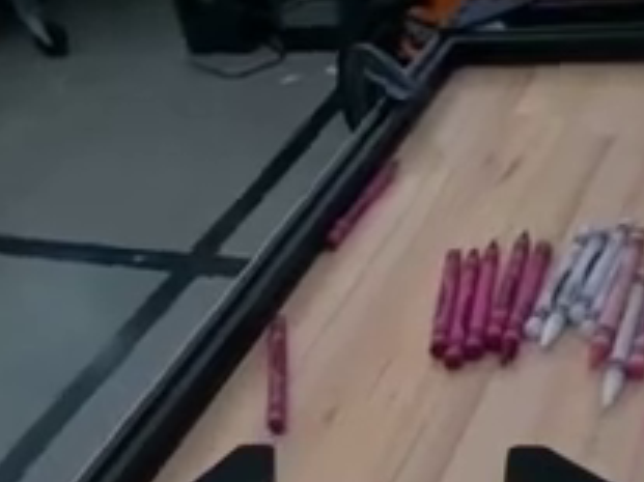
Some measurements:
**The point at 14,424 vs the point at 278,97, which is nearer the lens?**
point at 14,424

**The point at 287,129 vs the point at 514,63, which is nearer the lens?**
point at 514,63

**The point at 455,315 vs the point at 583,29, which is nearer the lens?**
point at 455,315

